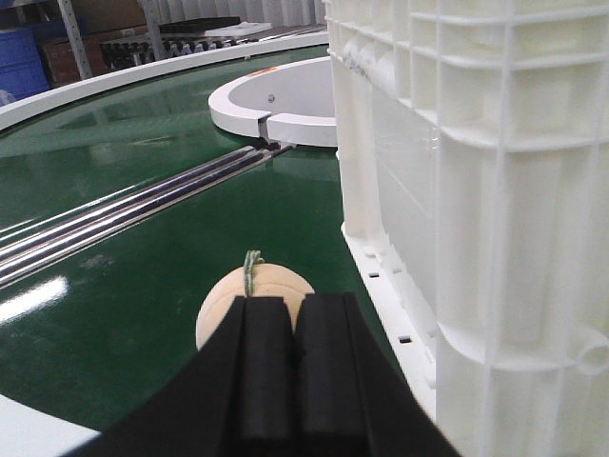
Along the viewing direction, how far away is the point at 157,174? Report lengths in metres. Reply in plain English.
I'd estimate 0.696 meters.

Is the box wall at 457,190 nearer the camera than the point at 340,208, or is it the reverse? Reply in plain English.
Closer: the box wall at 457,190

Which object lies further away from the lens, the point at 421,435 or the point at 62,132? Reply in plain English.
the point at 62,132

